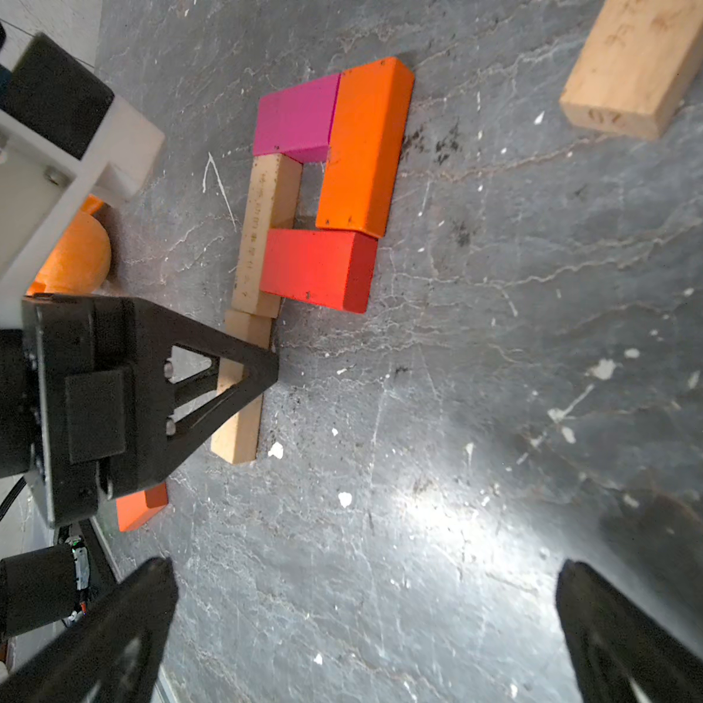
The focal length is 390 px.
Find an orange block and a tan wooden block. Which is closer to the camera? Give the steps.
Orange block: at (374, 91), depth ≈ 15.4 cm
Tan wooden block: at (648, 42), depth ≈ 9.6 cm
Compare the depths: 9.6 < 15.4
Closer: tan wooden block
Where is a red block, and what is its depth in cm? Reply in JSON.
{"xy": [316, 262], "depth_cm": 17.2}
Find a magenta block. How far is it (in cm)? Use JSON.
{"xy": [296, 111], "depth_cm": 18.6}
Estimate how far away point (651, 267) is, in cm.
10.6
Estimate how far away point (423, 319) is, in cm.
15.3
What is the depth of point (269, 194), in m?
0.199
